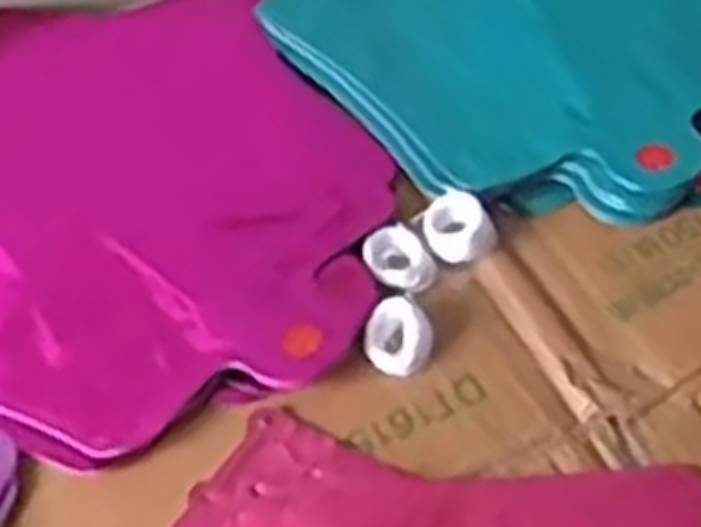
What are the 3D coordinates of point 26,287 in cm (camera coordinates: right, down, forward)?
(-13.4, 0.9, 58.3)

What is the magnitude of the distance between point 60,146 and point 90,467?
0.535ft

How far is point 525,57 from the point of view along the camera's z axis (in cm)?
63.4

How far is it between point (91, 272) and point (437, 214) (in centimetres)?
14.5

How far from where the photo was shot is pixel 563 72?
24.51 inches

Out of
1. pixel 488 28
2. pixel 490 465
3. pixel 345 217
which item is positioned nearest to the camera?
pixel 490 465

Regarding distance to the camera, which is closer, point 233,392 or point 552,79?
point 233,392

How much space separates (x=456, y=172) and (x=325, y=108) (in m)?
0.076

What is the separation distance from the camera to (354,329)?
0.544 metres

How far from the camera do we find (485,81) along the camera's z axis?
62.3 cm

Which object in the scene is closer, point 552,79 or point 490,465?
point 490,465

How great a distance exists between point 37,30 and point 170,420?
254mm

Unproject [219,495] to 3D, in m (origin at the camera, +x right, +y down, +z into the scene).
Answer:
(-0.048, 0.084, 0.515)

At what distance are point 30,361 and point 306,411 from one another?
0.381 feet

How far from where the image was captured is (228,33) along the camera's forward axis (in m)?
0.671

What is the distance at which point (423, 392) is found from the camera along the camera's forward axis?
0.535 m

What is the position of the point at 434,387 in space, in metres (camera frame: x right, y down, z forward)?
(0.032, 0.048, 0.536)

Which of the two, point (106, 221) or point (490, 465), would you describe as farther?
point (106, 221)

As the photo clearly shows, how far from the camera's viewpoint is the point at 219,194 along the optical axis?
1.936ft

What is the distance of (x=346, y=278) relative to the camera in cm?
55.6

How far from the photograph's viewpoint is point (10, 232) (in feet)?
1.968

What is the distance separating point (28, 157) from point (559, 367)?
0.839 feet

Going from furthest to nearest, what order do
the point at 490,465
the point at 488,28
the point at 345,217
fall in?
the point at 488,28
the point at 345,217
the point at 490,465
